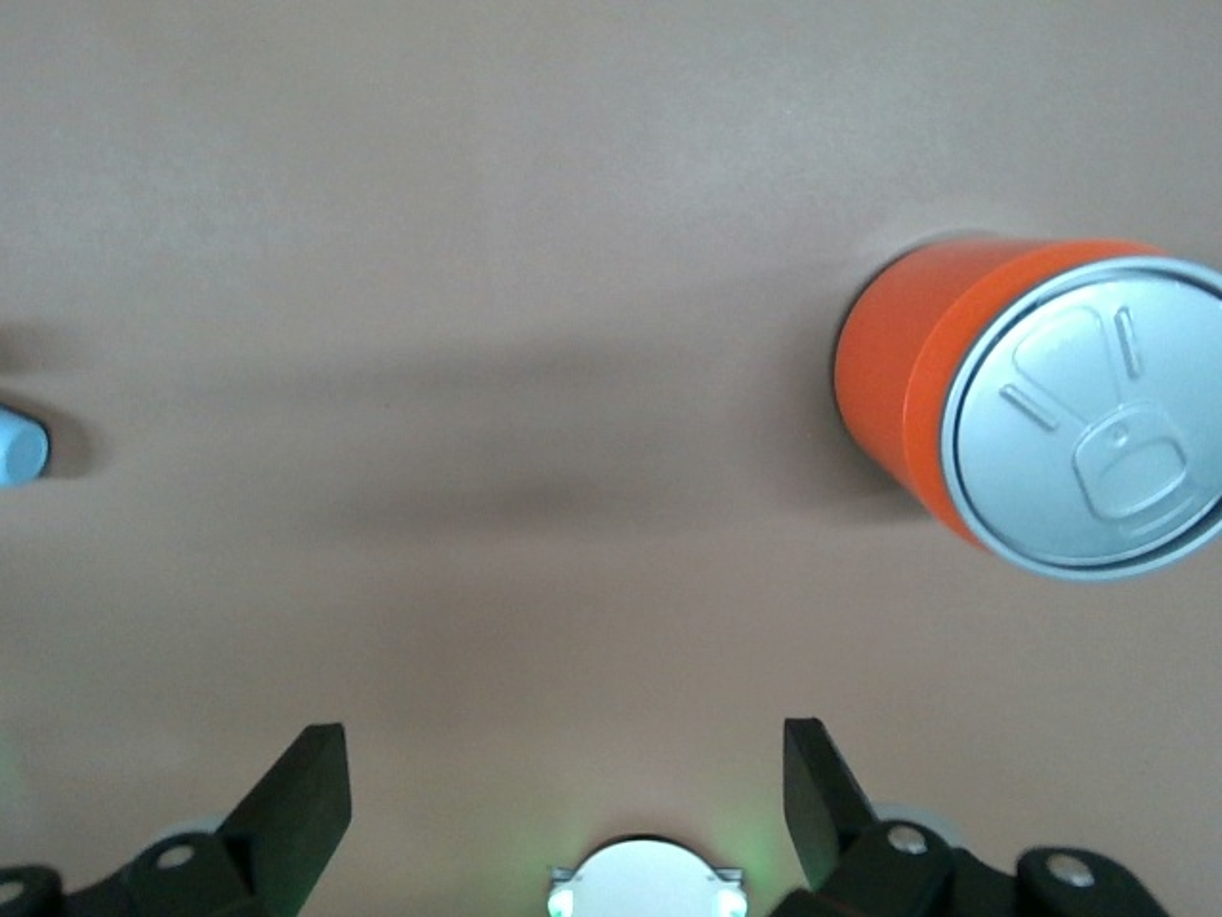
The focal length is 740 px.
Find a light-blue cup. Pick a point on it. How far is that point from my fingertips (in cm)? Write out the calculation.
Where the fingertips would meet: pixel (567, 730), depth ≈ 16.4 cm
Light-blue cup: pixel (23, 438), depth ≈ 56.5 cm
Ahead = object depth − fingertip depth = 56.5 − 16.4 = 40.1 cm
Right of the fingertips ≈ -44.6 cm
Down from the fingertips ≈ -7.8 cm
Total distance = √(ahead² + right² + down²) = √(40.1² + (-44.6)² + (-7.8)²) = 60.5 cm
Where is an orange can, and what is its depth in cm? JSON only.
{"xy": [1028, 381], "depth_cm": 36.0}
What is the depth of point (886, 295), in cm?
48.4
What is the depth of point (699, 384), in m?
0.567
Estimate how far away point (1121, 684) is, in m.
0.617
